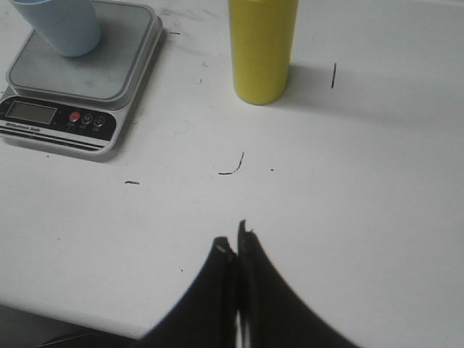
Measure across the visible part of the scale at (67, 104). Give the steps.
Actual span ≈ 14.8 cm
Opposite edges: (20, 51), (136, 95)
Span in the image = √((136 - 20)² + (95 - 51)²) = 124 px
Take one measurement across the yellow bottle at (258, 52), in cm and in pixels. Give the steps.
Actual span ≈ 5.8 cm
Opposite edges: (232, 52), (290, 52)
Span in the image = 290 - 232 = 58 px
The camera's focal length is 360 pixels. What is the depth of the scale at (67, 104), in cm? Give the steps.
Distance = focal length · actual span / span in the image = 360 · 14.8 / 124 = 43.0 cm
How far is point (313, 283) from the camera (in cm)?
32.4
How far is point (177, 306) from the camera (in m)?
0.075
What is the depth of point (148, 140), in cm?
39.8
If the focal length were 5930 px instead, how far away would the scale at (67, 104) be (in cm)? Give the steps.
Distance = focal length · actual span / span in the image = 5930 · 14.8 / 124 = 707.8 cm
